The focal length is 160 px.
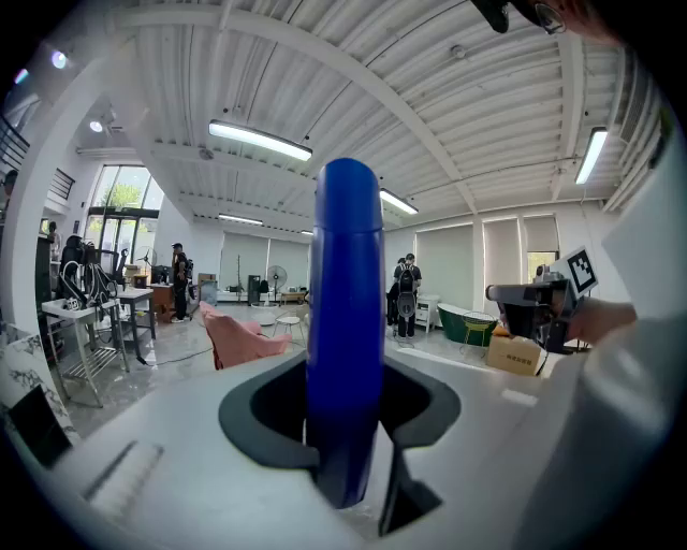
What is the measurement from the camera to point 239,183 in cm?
272.7

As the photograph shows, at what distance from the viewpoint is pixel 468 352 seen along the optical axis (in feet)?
7.225

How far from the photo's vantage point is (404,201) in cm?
280.9

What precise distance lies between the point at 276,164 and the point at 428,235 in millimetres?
4150

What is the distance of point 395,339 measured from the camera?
2.961 metres

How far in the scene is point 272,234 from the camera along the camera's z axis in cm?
540.5

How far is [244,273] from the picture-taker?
17.092 feet

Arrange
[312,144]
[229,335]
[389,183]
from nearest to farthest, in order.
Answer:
1. [229,335]
2. [312,144]
3. [389,183]

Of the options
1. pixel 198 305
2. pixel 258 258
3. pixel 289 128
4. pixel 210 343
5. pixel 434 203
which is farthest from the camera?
pixel 258 258

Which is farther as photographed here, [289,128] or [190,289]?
[190,289]

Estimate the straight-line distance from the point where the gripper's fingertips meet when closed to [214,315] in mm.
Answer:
1321

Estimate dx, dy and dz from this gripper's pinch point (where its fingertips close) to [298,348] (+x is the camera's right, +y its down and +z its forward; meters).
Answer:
(-0.675, 1.167, 2.283)

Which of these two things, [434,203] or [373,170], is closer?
[373,170]

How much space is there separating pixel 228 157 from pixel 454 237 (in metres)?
5.070

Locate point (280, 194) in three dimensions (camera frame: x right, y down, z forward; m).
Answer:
(-1.364, -1.752, 3.345)

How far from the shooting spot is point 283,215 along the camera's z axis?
174.67 inches

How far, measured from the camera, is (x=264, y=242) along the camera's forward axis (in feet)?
17.857

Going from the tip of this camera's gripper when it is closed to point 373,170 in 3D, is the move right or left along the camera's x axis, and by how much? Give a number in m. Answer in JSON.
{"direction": "right", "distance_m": 0.528}

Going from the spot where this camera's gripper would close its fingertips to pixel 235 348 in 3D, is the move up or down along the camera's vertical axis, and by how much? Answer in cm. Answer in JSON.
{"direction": "down", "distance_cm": 54.4}

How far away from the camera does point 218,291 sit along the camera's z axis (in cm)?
479.1

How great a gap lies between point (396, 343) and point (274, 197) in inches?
161.03

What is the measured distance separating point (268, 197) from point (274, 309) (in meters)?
2.702

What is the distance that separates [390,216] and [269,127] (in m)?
3.529

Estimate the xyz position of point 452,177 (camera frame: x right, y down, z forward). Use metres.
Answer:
(1.727, -1.463, 2.005)

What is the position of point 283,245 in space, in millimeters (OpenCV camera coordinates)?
(-2078, -974, 5678)

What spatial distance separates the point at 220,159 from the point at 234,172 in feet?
1.955

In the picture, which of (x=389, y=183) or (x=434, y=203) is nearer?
(x=389, y=183)
